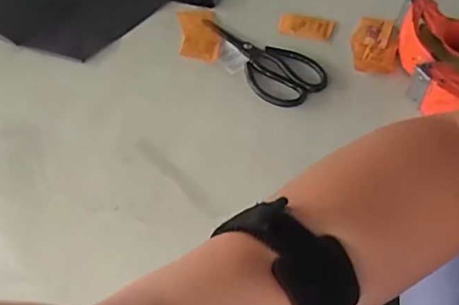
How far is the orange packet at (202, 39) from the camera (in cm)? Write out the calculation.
Edges: (204, 9), (204, 62)
Physical span across the view ≈ 7.9 cm
Apparent span = 62 - 9 = 53 px
Focal length ≈ 540 px
Depth = focal length · physical span / apparent span = 540 · 7.9 / 53 = 80.5 cm
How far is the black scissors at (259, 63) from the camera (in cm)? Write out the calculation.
Edges: (206, 24), (321, 66)
Physical span across the view ≈ 17.9 cm
Apparent span = √((321 - 206)² + (66 - 24)²) = 122 px
Depth = focal length · physical span / apparent span = 540 · 17.9 / 122 = 79.2 cm
